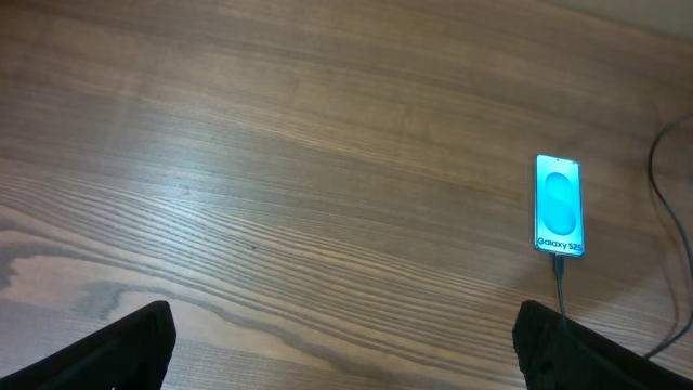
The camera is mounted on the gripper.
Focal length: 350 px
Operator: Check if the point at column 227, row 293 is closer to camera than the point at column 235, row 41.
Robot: Yes
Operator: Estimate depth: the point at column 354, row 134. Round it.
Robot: 20in
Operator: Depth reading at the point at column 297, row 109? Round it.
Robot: 20in
